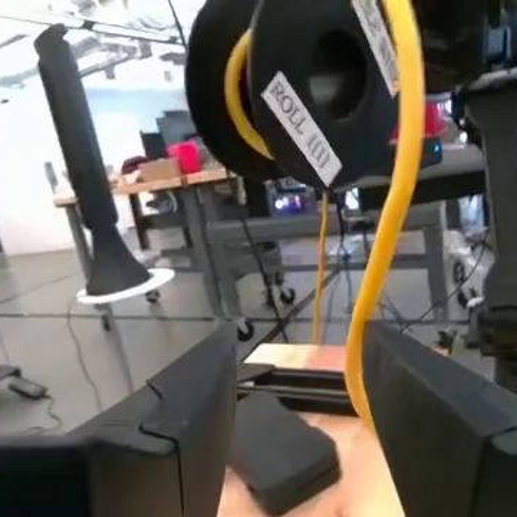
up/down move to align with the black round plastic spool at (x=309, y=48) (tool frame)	up 0.07 m
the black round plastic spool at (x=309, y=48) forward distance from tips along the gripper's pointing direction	0.05 m
